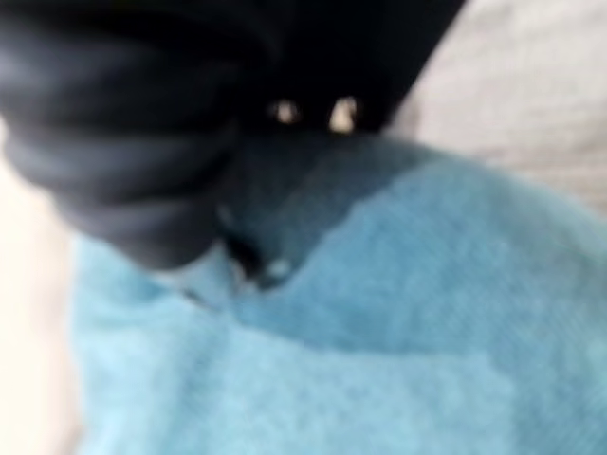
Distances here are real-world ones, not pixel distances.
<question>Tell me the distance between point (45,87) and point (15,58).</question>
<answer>0.7 centimeters.</answer>
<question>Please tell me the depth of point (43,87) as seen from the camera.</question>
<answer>6.7 centimeters.</answer>
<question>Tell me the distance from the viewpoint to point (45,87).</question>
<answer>6.7 centimeters.</answer>
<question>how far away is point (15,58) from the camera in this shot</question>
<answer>6.3 centimeters.</answer>
